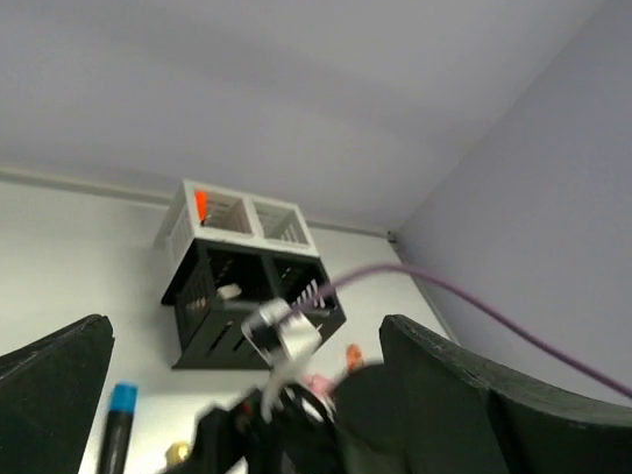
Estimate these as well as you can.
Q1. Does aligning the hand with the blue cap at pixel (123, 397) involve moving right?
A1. No

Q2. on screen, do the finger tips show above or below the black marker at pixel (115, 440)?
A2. Above

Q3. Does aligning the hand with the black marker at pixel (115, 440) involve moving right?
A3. No

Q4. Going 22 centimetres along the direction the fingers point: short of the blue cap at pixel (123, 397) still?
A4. No

